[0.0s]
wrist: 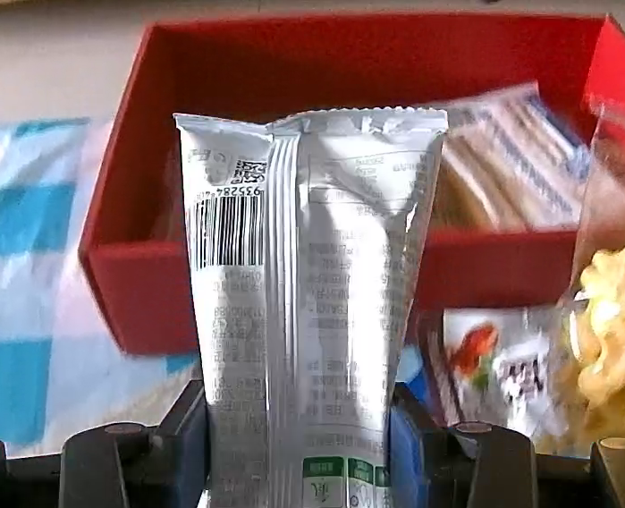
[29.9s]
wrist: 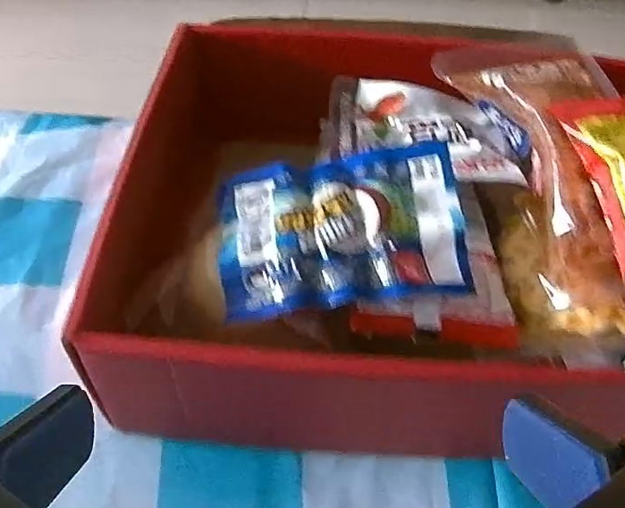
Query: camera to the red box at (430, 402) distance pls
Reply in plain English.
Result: Close to 0.209 metres.
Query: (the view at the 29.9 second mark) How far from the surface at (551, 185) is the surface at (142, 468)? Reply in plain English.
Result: I get 0.191 metres.
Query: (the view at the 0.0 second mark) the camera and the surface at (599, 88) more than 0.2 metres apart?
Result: Yes
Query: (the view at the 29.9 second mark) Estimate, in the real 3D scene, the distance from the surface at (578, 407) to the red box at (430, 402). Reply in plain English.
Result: That's roughly 0.051 metres.
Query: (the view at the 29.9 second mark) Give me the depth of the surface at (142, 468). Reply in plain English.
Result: Estimated at 0.242 metres.
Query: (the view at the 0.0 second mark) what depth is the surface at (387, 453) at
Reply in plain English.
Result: Around 0.124 metres.
